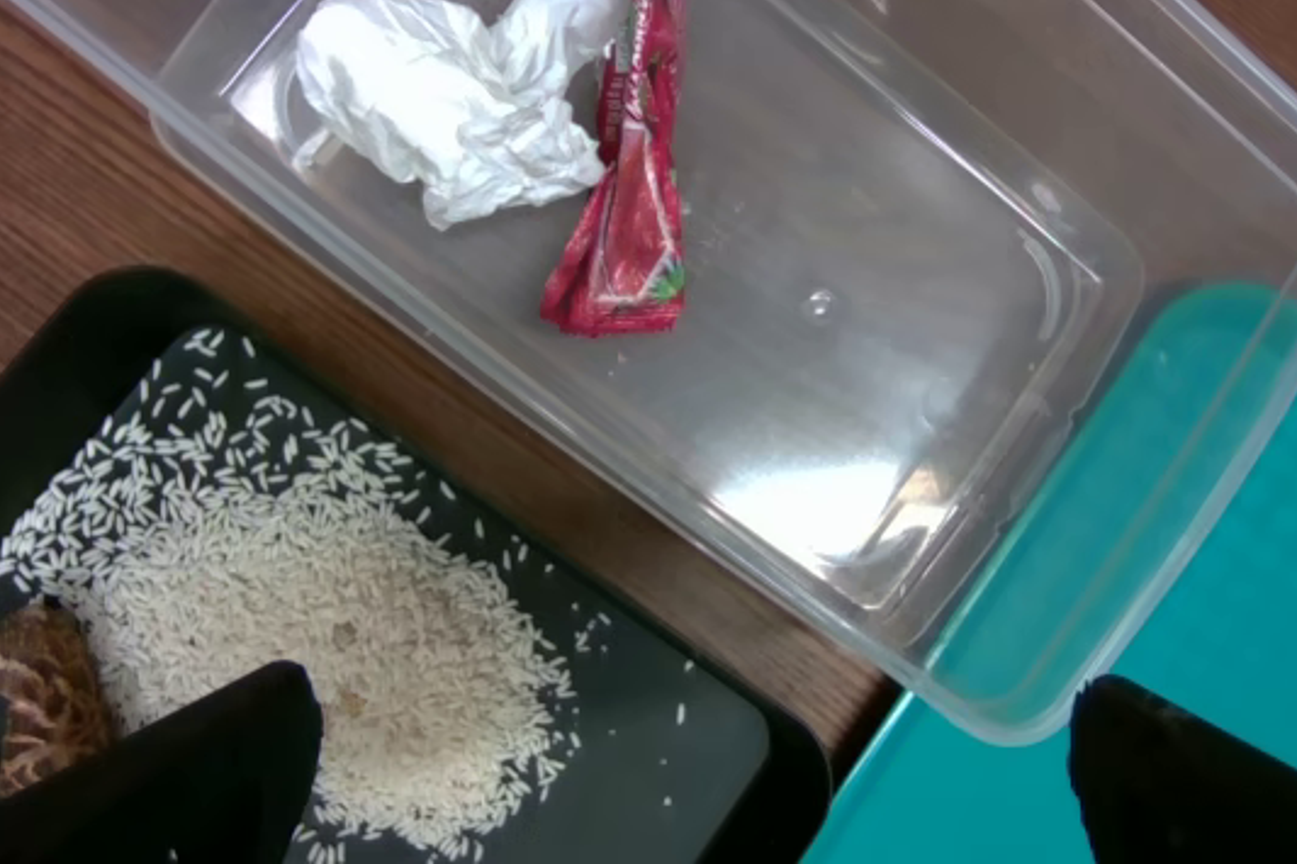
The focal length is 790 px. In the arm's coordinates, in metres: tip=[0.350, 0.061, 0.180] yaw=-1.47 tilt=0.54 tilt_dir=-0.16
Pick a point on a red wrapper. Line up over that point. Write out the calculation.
Red wrapper: at (616, 281)
Where the gripper would land: (615, 559)
Offset right in the image ≈ -0.003 m
Offset up in the image ≈ 0.092 m
Image right, in the arm's axes = (cos(yaw), sin(yaw)) = (cos(-1.47), sin(-1.47)) = (0.101, -0.995)
Image up, in the arm's axes = (-sin(yaw), cos(yaw)) = (0.995, 0.101)
Move = offset right · image right + offset up · image up = -0.003 · (0.101, -0.995) + 0.092 · (0.995, 0.101) = (0.091, 0.012) m
Goal = tip + move = (0.350, 0.061) + (0.091, 0.012) = (0.441, 0.073) m
Length of the move = √(0.091² + 0.012²) = 0.092 m
Lined up before the move (within 0.02 m)? 0.092 ≥ 0.02, so no
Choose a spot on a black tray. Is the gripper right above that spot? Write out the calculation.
Black tray: at (120, 327)
Where the gripper would land: (615, 559)
Offset right in the image ≈ -0.154 m
Offset up in the image ≈ 0.074 m
Image right, in the arm's axes = (cos(yaw), sin(yaw)) = (cos(-1.47), sin(-1.47)) = (0.101, -0.995)
Image up, in the arm's axes = (-sin(yaw), cos(yaw)) = (0.995, 0.101)
Move = offset right · image right + offset up · image up = -0.154 · (0.101, -0.995) + 0.074 · (0.995, 0.101) = (0.058, 0.161) m
Goal = tip + move = (0.350, 0.061) + (0.058, 0.161) = (0.408, 0.222) m
Length of the move = √(0.058² + 0.161²) = 0.171 m
Lined up (within 0.02 m)? 0.171 ≥ 0.02, so no
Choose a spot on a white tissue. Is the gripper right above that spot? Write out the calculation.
White tissue: at (434, 88)
Where the gripper would land: (615, 559)
Offset right in the image ≈ -0.056 m
Offset up in the image ≈ 0.137 m
Image right, in the arm's axes = (cos(yaw), sin(yaw)) = (cos(-1.47), sin(-1.47)) = (0.101, -0.995)
Image up, in the arm's axes = (-sin(yaw), cos(yaw)) = (0.995, 0.101)
Move = offset right · image right + offset up · image up = -0.056 · (0.101, -0.995) + 0.137 · (0.995, 0.101) = (0.131, 0.070) m
Goal = tip + move = (0.350, 0.061) + (0.131, 0.070) = (0.481, 0.131) m
Length of the move = √(0.131² + 0.070²) = 0.149 m
Lined up (within 0.02 m)? 0.149 ≥ 0.02, so no
